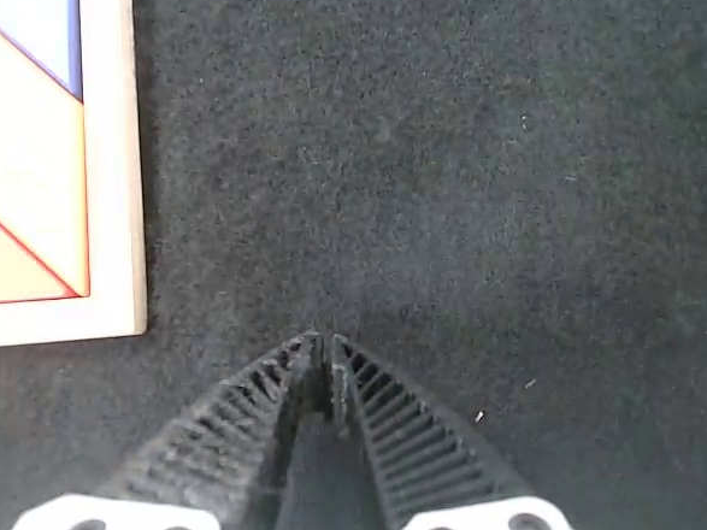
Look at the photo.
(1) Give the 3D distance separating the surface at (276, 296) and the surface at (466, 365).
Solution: roughly 52 mm
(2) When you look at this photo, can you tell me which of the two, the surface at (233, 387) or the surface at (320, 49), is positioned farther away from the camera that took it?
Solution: the surface at (320, 49)
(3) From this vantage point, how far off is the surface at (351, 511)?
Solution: roughly 134 mm
